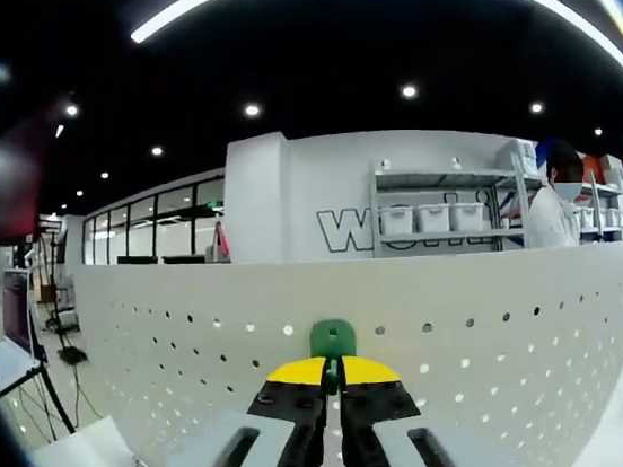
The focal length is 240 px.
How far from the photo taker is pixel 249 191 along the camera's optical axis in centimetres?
260.4

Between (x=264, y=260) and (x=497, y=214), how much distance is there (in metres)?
2.68

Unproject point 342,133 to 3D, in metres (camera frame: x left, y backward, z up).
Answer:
(-0.356, -2.707, 1.218)

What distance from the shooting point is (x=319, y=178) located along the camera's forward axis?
2696mm

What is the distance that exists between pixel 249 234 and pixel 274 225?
11.97 inches

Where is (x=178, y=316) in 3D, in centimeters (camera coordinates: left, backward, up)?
(10.0, -15.0, -5.9)

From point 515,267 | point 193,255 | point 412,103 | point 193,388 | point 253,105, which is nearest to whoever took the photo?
point 515,267

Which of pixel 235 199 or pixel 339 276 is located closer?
pixel 339 276

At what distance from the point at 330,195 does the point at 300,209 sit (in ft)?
1.20

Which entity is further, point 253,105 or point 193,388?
point 253,105

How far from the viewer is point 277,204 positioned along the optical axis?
8.246ft

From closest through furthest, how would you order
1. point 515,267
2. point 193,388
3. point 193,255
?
point 515,267 < point 193,388 < point 193,255

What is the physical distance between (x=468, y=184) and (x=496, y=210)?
496 millimetres

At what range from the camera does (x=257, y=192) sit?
101.54 inches

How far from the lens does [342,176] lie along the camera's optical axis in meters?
2.64

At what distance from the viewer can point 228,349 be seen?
0.14 meters

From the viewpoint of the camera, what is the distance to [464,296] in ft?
0.35

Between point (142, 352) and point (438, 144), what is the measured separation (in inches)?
119.76

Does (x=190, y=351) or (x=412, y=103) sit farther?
(x=412, y=103)

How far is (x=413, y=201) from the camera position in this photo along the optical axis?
238.9cm

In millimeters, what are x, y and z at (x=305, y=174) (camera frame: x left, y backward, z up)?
(79, -2747, 695)

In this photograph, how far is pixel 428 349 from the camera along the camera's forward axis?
10.8cm

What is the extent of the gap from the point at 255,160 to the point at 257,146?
193mm
